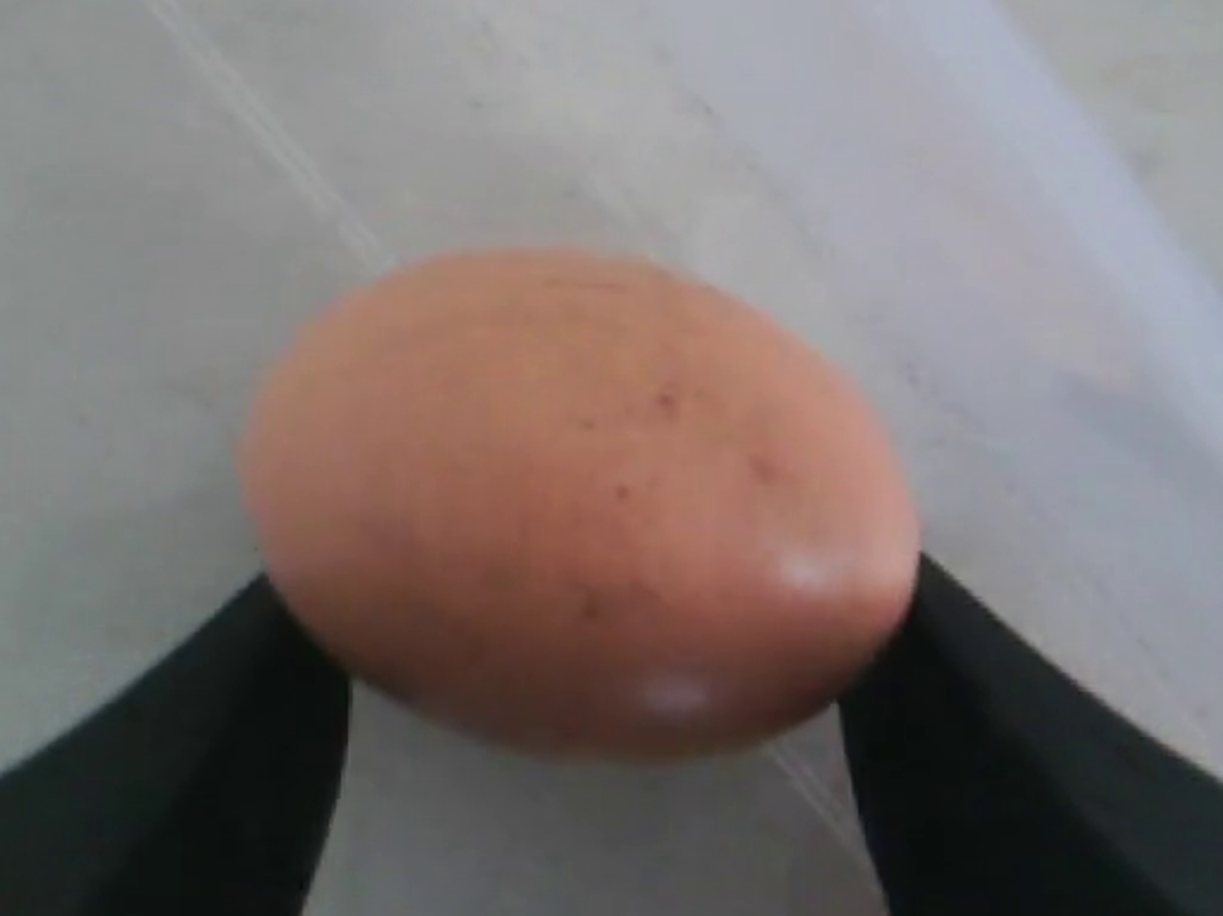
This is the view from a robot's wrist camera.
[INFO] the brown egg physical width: 0.055 meters.
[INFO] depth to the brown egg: 0.084 meters.
